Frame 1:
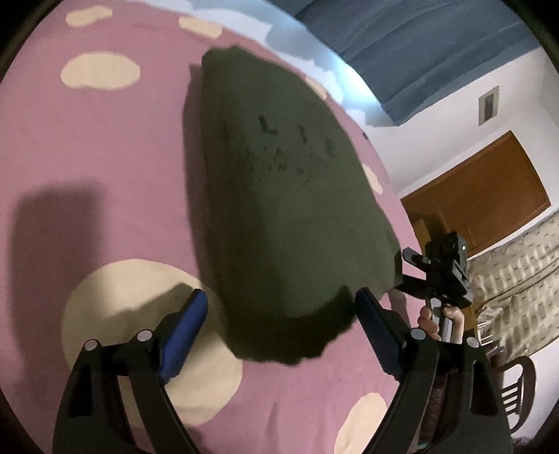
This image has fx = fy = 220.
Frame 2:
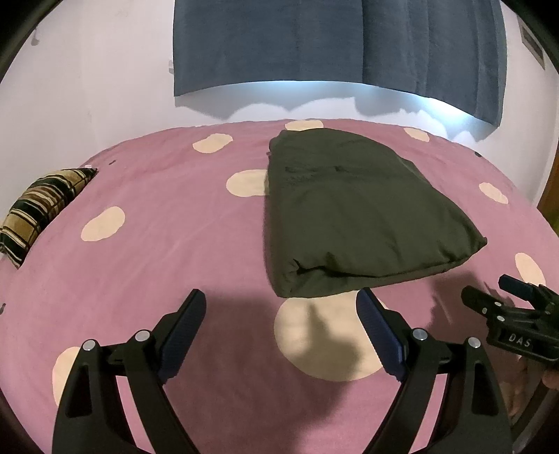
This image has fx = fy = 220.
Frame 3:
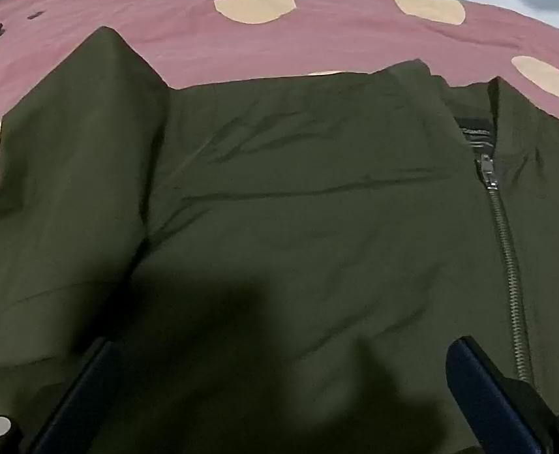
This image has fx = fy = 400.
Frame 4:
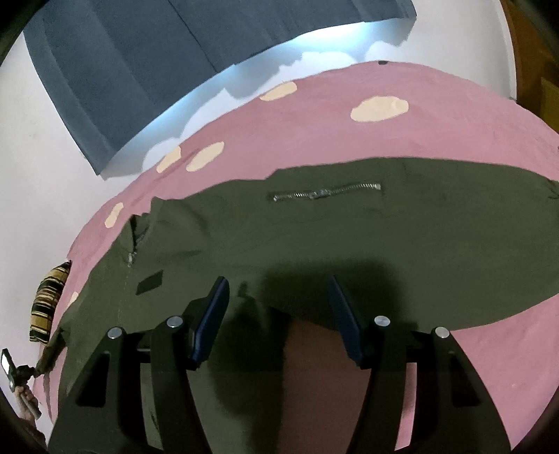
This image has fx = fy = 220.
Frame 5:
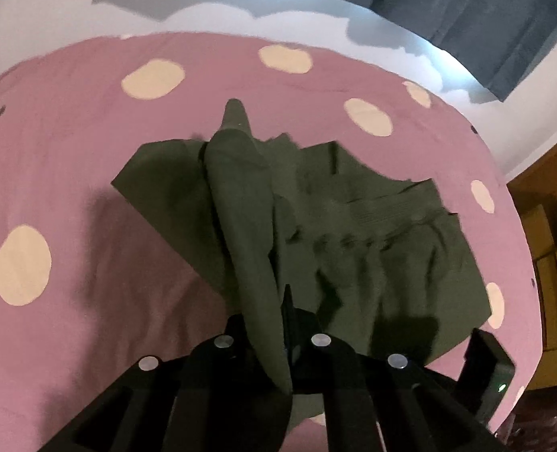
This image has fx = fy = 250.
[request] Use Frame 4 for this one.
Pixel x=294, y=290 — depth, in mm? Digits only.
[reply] 160
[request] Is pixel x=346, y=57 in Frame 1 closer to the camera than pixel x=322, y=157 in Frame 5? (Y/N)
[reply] N
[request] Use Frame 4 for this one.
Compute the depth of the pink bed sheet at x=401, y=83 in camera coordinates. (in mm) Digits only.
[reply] 312
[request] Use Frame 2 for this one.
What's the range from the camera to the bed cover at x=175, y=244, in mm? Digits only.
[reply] 242
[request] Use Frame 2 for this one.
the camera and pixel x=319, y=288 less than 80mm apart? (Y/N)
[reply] N
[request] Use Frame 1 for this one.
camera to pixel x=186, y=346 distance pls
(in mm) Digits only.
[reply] 75
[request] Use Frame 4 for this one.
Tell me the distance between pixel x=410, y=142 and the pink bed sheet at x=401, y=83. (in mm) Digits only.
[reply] 233
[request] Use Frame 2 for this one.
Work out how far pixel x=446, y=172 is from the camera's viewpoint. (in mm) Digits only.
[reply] 382
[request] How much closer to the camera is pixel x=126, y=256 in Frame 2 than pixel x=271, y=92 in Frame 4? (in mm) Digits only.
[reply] 279
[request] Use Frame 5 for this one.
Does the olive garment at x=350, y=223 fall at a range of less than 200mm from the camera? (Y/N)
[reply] N
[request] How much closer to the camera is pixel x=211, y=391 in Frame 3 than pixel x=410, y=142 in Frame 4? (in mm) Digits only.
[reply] 61
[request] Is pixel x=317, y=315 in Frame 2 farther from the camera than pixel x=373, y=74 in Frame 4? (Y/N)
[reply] N
